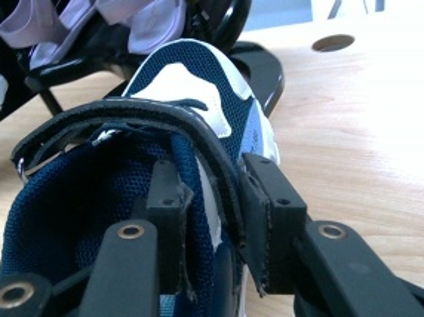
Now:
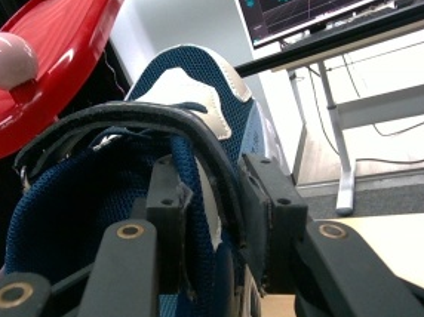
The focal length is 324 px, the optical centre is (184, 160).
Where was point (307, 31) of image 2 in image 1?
out of view
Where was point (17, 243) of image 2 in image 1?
on the gripper
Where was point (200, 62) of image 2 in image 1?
moved
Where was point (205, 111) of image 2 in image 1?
moved
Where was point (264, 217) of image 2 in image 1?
on the gripper
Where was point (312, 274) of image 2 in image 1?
on the gripper
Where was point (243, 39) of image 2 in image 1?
out of view
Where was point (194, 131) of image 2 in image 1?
moved
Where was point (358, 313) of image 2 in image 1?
on the gripper
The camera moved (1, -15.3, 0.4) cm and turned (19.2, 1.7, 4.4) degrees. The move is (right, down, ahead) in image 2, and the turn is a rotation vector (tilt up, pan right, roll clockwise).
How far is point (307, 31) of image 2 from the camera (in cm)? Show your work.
In image 1: out of view, so can't triangulate
Depth by eye ~ 149.9 cm
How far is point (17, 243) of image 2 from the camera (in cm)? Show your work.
In image 1: it moves with the camera, so can't triangulate
Depth by eye ~ 9.4 cm
